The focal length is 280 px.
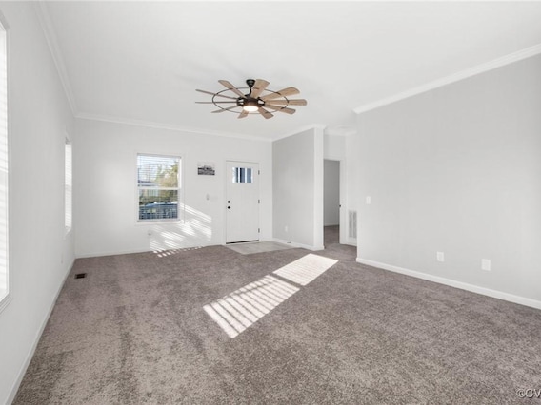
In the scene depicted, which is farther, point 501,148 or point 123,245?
point 123,245

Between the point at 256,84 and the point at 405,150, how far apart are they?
7.82 ft

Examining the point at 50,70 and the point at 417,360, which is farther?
the point at 50,70

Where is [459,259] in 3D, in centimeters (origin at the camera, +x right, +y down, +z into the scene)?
(232, 70, 348)

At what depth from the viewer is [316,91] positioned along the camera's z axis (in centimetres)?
405

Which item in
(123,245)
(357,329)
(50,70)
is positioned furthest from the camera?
(123,245)

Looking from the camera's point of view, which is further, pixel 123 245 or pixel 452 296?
pixel 123 245

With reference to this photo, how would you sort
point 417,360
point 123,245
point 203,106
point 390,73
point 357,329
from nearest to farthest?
point 417,360, point 357,329, point 390,73, point 203,106, point 123,245

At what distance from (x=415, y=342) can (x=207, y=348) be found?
1.60 meters

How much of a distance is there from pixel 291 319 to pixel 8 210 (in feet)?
7.16

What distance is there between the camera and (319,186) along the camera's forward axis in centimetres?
590

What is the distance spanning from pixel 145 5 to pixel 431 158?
142 inches

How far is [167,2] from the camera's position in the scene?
2.27 metres

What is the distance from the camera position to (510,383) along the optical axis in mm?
1722

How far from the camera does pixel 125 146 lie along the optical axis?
5478mm

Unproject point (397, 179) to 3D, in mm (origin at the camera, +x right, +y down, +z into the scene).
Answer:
(1873, -344, 4174)

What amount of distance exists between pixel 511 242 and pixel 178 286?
3827mm

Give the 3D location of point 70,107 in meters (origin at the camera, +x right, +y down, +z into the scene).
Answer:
(-3.16, -1.50, 4.50)

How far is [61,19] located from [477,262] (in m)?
4.90

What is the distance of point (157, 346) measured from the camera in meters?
2.13

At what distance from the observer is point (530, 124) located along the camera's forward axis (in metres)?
2.92

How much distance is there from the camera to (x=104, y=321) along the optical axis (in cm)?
256

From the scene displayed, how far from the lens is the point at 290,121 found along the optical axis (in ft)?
18.3
